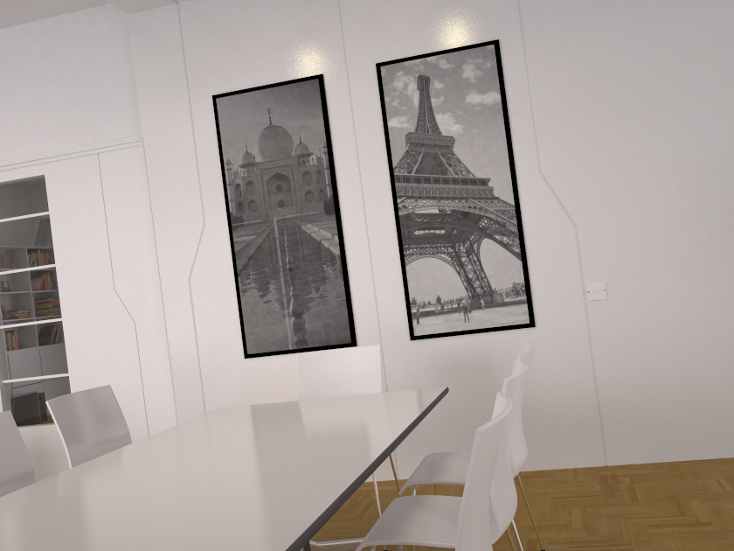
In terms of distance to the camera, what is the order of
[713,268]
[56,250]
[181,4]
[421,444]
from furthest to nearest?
[56,250] > [181,4] > [421,444] > [713,268]

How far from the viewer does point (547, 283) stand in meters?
4.70

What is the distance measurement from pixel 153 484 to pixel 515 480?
2.75 m

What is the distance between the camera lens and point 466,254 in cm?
481

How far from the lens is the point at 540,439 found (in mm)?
4727

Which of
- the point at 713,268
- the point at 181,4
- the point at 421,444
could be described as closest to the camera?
the point at 713,268

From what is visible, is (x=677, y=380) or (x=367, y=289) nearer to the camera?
(x=677, y=380)

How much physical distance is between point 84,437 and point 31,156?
9.89 ft

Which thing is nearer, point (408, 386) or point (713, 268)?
point (713, 268)

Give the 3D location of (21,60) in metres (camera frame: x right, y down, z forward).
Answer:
(-2.56, -1.59, 5.80)

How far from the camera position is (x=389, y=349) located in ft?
16.3

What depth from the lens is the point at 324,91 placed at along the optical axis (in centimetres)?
504

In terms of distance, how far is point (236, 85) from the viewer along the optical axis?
5.20 metres

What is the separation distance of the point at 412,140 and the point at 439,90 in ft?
1.15

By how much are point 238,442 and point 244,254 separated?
2434mm

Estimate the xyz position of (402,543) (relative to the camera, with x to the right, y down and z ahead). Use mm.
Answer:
(105, 796, 2296)

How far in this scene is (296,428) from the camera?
9.99 ft

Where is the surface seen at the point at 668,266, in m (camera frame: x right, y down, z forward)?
(1.78, -0.05, 4.53)

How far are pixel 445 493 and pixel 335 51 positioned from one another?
2.85 meters

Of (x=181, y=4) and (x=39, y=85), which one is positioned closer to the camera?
(x=181, y=4)

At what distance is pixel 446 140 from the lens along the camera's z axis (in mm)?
4832

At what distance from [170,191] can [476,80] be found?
7.16 ft

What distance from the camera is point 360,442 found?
2614mm
